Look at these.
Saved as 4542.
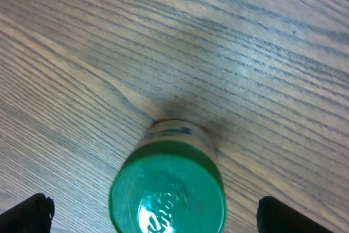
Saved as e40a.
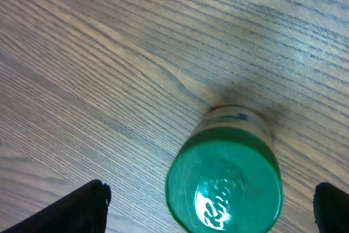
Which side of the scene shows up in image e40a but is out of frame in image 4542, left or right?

left

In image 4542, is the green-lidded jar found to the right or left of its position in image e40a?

left

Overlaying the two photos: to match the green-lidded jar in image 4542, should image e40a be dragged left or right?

left

